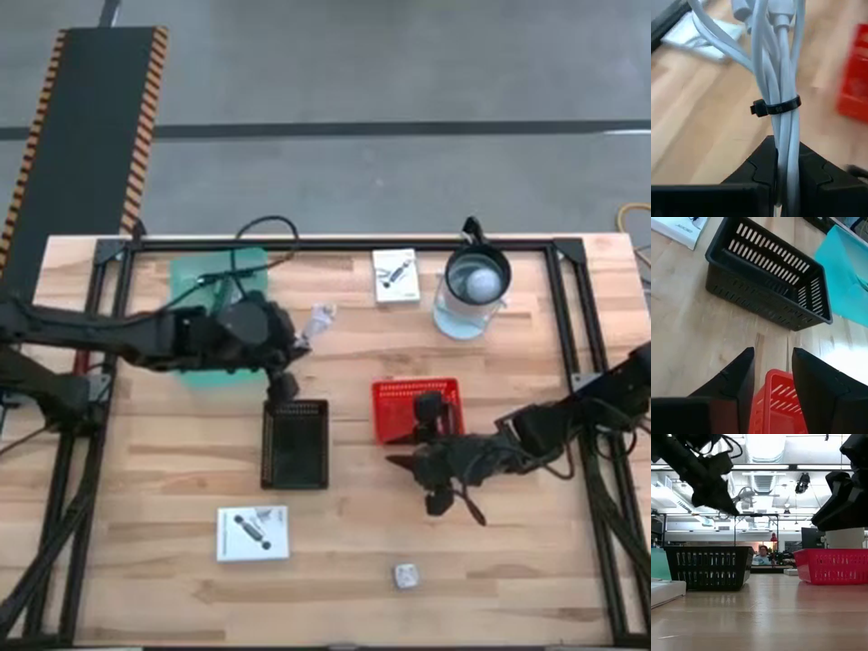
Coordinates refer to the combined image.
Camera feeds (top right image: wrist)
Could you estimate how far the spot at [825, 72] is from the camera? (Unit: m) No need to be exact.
0.32 m.
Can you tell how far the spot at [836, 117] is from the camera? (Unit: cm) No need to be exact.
28 cm.
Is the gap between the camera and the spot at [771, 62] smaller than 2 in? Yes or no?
No.
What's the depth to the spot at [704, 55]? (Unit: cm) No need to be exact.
33 cm.
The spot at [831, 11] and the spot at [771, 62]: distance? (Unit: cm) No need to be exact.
40 cm.
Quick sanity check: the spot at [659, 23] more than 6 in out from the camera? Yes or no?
Yes.
